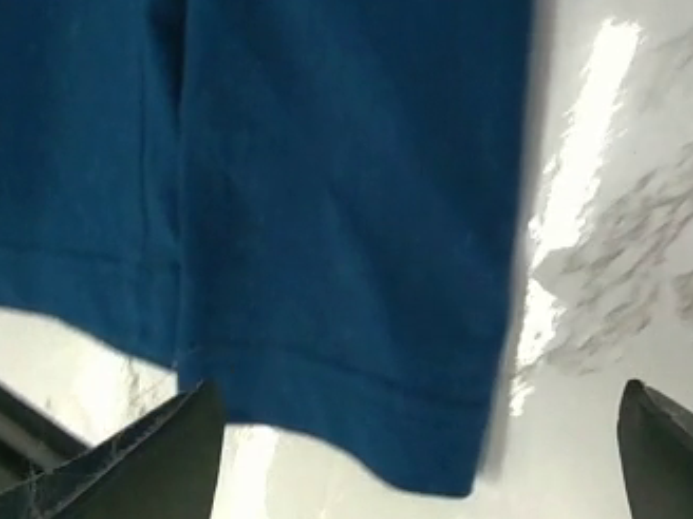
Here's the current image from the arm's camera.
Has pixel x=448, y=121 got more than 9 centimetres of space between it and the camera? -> yep
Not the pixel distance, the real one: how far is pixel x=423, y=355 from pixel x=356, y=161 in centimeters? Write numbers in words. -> five centimetres
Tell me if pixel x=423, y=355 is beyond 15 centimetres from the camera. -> yep
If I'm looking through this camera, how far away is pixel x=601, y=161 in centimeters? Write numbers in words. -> eighteen centimetres
